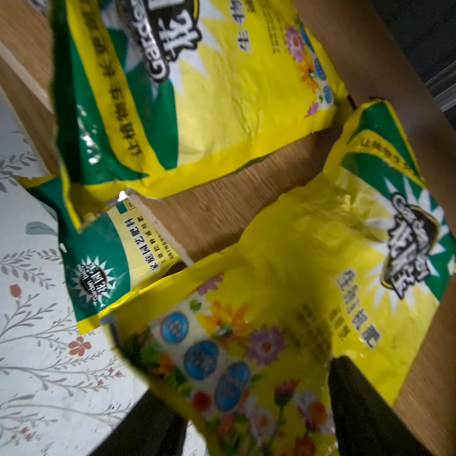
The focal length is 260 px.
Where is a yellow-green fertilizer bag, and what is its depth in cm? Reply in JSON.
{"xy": [327, 284], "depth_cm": 9.4}
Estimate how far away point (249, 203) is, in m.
0.118
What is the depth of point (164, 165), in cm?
8.4
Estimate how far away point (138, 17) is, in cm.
7.7
